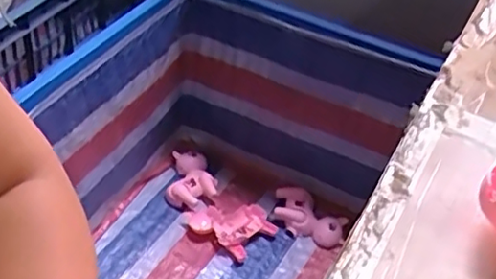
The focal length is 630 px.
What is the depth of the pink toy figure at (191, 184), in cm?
144.1
